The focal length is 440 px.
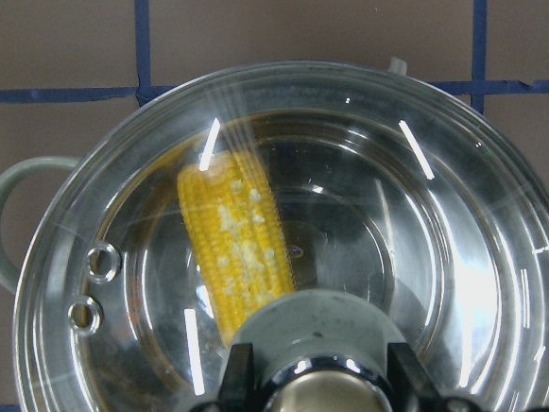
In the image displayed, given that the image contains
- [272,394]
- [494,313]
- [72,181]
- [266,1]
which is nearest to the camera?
[272,394]

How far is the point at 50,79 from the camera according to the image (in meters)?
0.313

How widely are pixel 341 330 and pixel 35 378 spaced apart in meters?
0.138

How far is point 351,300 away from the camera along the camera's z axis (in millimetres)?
155

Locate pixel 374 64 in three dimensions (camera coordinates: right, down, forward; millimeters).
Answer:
(71, -101, 311)

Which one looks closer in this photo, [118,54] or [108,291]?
[108,291]

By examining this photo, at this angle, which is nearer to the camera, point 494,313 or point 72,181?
point 72,181

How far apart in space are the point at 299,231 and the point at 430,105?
0.363 ft

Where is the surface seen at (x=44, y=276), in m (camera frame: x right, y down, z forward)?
(-0.100, 0.031, 0.193)

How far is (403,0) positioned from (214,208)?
206mm

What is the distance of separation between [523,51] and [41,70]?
1.124 ft

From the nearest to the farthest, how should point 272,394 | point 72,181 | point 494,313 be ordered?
1. point 272,394
2. point 72,181
3. point 494,313

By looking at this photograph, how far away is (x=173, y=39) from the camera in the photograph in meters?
0.310

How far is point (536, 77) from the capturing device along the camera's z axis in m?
0.312

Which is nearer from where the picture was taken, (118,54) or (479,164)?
(479,164)

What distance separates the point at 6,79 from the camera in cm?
31.4

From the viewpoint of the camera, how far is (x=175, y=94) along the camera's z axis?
0.188 metres

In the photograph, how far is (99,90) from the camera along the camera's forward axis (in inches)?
12.39

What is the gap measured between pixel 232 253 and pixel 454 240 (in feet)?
0.379

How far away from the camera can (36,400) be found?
0.628 feet

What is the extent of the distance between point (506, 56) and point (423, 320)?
0.658 feet

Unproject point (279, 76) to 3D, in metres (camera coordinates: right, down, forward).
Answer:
(0.002, -0.056, 0.191)

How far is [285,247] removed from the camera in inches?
10.37
